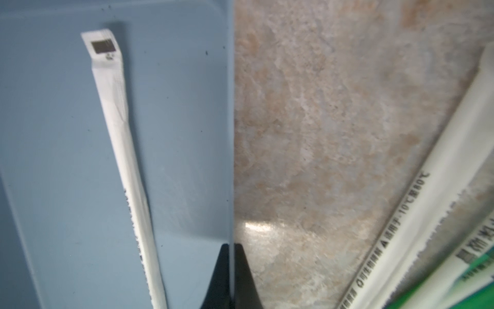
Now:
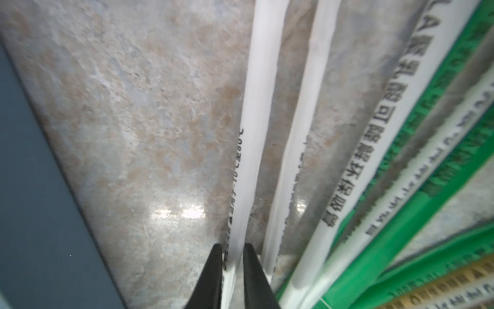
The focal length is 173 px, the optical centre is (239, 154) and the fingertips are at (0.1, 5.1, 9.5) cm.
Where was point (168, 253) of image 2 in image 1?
[294, 259]
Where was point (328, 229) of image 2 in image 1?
[463, 265]
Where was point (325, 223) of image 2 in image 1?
[461, 260]
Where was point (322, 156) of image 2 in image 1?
[469, 207]
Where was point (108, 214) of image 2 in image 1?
[253, 214]
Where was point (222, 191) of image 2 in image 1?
[370, 216]
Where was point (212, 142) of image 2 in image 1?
[378, 174]
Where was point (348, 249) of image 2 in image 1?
[466, 287]
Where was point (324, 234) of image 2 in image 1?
[456, 269]
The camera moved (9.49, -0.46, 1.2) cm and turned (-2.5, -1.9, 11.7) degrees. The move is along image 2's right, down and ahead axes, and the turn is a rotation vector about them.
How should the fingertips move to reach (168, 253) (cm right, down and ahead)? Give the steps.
Match in image 1: (294, 259)
Lens distortion: small
Corrected for the turn = (294, 259) rotated by (2.5, 1.9, -11.7) degrees = (318, 237)
Disparity in x = 318 - 168 = 150 px
Pixels from centre = 318 - 239 = 79 px
Depth = (focal length × move right - pixels from centre × move ahead) / disparity = (173 × 9.49 - 79 × 1.2) / 150 = (1641.77 - 94.8) / 150 = 1546.97 / 150 = 10.3 cm
Right of the camera ≈ -4.2 cm
Down from the camera ≈ 5.5 cm
Offset = (right, down, depth) - fingertips = (-4.2, 5.5, 10.3) - (0.1, 5.1, 9.5) = (-4.3, 0.4, 0.8) cm
Between the fingers? maybe
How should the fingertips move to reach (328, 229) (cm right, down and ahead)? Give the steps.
Match in image 1: (463, 265)
Lens distortion: small
Corrected for the turn = (463, 265) rotated by (2.5, 1.9, -11.7) degrees = (492, 211)
Disparity in x = 492 - 328 = 164 px
Pixels from centre = 492 - 239 = 253 px
Depth = (focal length × move right - pixels from centre × move ahead) / disparity = (173 × 9.49 - 253 × 1.2) / 164 = (1641.77 - 303.6) / 164 = 1338.17 / 164 = 8.2 cm
Right of the camera ≈ 4.2 cm
Down from the camera ≈ 3.3 cm
Offset = (right, down, depth) - fingertips = (4.2, 3.3, 8.2) - (0.1, 5.1, 9.5) = (4.1, -1.8, -1.3) cm
Between the fingers? no
